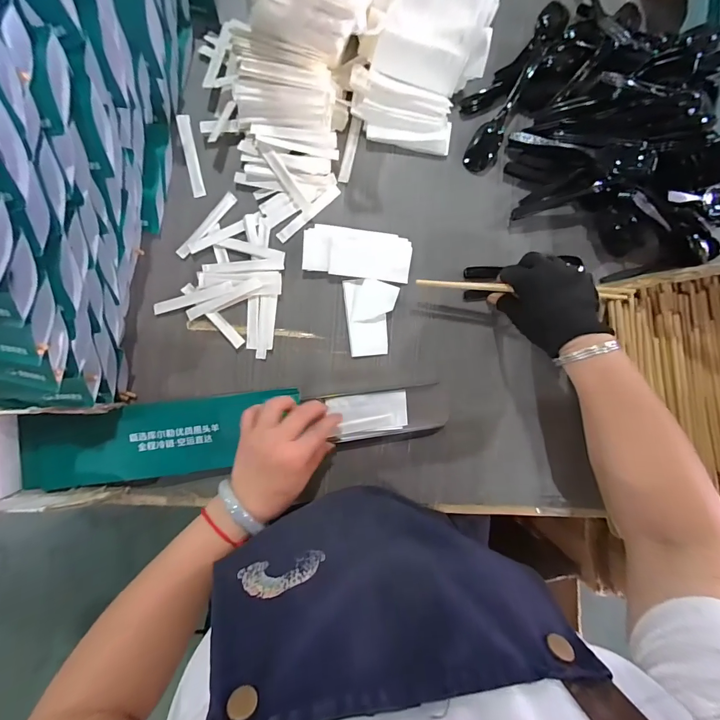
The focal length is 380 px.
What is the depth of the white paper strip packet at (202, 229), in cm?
43.1
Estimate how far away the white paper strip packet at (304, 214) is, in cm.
44.1
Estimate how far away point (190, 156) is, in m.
0.429
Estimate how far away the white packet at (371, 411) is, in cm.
44.7
